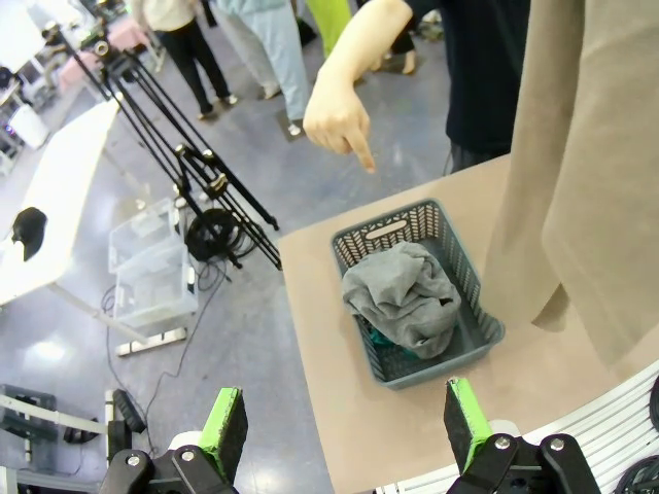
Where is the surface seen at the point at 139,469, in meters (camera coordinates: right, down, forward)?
(-0.050, 0.058, 0.079)

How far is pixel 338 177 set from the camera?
75.88 inches

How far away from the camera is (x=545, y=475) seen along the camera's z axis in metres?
0.075

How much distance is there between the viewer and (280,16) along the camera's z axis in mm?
1559

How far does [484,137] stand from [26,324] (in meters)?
3.100

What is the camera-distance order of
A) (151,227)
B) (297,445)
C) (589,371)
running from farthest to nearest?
(151,227) > (297,445) > (589,371)

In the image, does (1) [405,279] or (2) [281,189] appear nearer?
(1) [405,279]

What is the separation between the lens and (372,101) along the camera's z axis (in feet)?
7.048

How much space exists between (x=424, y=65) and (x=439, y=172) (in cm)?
96.1

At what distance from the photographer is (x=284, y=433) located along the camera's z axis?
4.690ft

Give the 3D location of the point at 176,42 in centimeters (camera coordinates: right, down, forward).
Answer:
(-96.7, -135.0, 201.3)

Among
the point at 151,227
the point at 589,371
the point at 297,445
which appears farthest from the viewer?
the point at 151,227

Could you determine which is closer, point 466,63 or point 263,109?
point 466,63

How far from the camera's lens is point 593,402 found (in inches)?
21.00

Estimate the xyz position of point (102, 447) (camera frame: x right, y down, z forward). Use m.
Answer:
(-1.211, 1.051, 1.569)

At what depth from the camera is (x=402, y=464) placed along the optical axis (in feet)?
1.887

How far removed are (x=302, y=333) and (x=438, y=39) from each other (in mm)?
2496

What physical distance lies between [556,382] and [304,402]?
43.77 inches

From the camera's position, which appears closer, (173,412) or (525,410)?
(525,410)

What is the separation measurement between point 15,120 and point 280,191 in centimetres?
313.4

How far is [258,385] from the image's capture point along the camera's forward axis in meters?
1.555

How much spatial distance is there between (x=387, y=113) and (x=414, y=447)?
1.894m

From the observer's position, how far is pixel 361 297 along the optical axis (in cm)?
59.6
